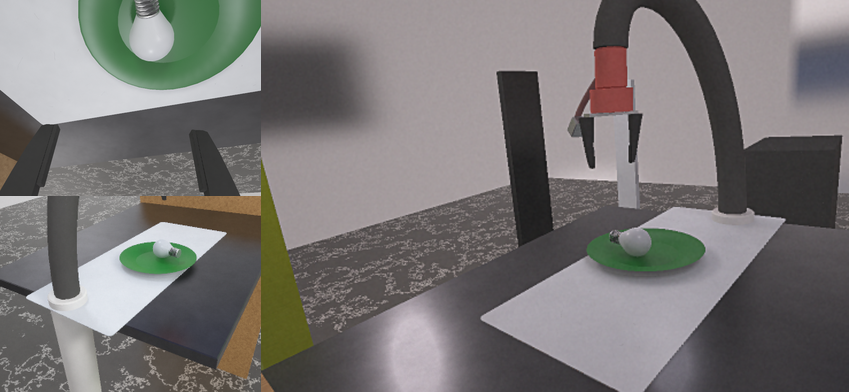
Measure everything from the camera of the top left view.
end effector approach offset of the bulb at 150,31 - 5.0 in
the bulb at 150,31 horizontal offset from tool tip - 0.9 in to the right
